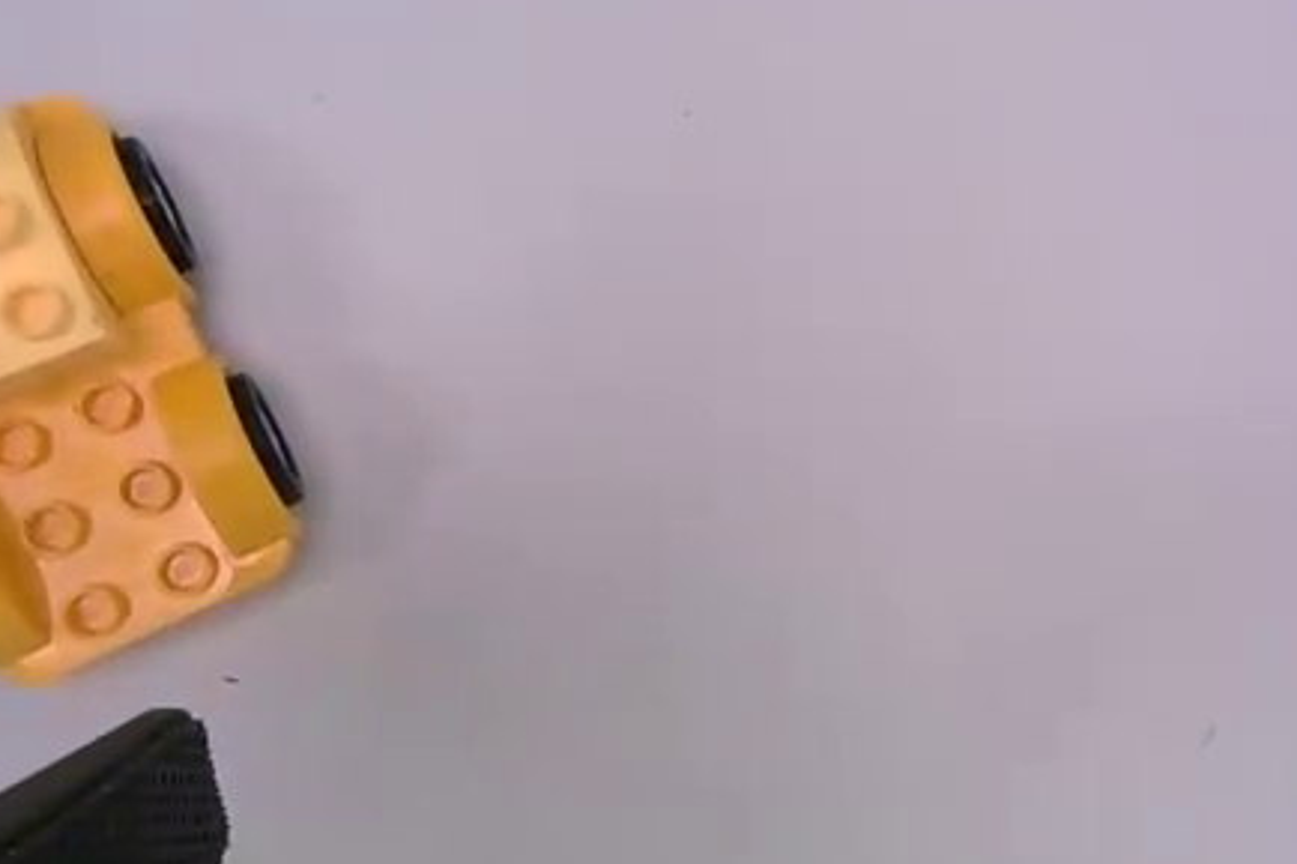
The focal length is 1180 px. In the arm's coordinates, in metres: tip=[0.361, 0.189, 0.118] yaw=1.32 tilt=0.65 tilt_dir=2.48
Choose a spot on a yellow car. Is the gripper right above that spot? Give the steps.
Yellow car: at (55, 393)
Spot straight below the gripper: (559, 607)
Error right in the picture ≈ -0.091 m
Error up in the picture ≈ 0.041 m
Picture right, in the arm's axes = (cos(yaw), sin(yaw)) = (cos(1.32), sin(1.32)) = (0.248, 0.969)
Picture up, in the arm's axes = (-sin(yaw), cos(yaw)) = (-0.969, 0.248)
Move = error right × picture right + error up × picture up = -0.091 × (0.248, 0.969) + 0.041 × (-0.969, 0.248) = (-0.062, -0.078) m
Target = tip + move = (0.361, 0.189) + (-0.062, -0.078) = (0.299, 0.111) m
Length of the move = √((-0.062)² + (-0.078)²) = 0.100 m
Lined up (within 0.02 m)? 0.100 ≥ 0.02, so no
